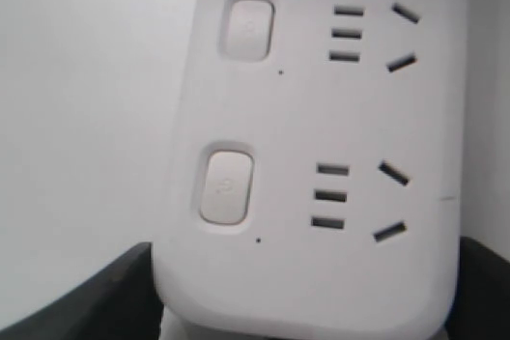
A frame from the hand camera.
how much the gripper must go left-right, up-down and front-back for touching the power strip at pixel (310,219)?
(1) 0.1 cm right / 2.2 cm up / 0.3 cm back (2) 0.1 cm right / 2.2 cm down / 0.3 cm back
Answer: 1
